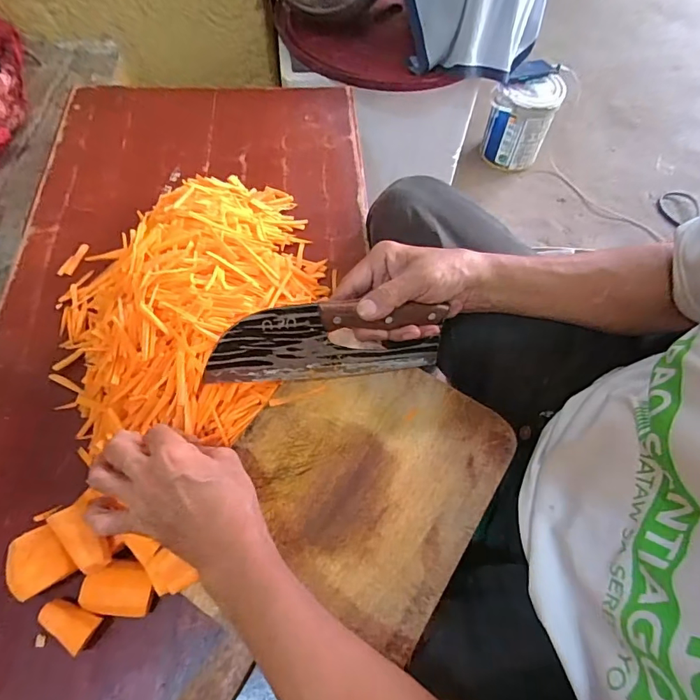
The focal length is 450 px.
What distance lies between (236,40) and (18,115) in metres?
0.445

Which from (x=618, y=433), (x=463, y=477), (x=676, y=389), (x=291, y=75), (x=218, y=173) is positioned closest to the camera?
(x=676, y=389)

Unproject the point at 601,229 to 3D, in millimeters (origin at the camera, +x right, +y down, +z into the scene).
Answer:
(695, -332, 1232)

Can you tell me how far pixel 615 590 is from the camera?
274 millimetres

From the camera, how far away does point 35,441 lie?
0.467 metres

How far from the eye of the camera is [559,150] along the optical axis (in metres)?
1.346

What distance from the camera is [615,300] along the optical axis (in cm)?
43.3

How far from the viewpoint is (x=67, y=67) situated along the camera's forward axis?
3.051 ft

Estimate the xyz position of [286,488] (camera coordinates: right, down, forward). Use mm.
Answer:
(-59, 130, 422)

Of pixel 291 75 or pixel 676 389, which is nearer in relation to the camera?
pixel 676 389

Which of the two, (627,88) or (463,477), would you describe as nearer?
(463,477)

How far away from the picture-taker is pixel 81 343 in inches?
20.34

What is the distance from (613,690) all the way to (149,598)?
0.346 metres

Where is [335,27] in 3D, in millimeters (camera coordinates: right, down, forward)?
(-27, -644, 929)

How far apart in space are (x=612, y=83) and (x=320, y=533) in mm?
1851

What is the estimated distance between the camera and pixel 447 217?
0.523 m

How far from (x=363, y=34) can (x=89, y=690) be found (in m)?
1.096

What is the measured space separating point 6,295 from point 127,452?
1.097 ft

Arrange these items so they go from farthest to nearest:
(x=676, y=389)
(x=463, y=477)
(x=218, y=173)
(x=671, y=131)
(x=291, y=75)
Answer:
(x=671, y=131) > (x=291, y=75) > (x=218, y=173) > (x=463, y=477) > (x=676, y=389)

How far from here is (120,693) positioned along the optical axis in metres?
0.370

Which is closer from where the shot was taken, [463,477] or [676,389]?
[676,389]

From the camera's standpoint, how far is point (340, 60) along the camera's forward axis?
0.868 meters

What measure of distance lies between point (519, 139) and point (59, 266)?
1.155 meters
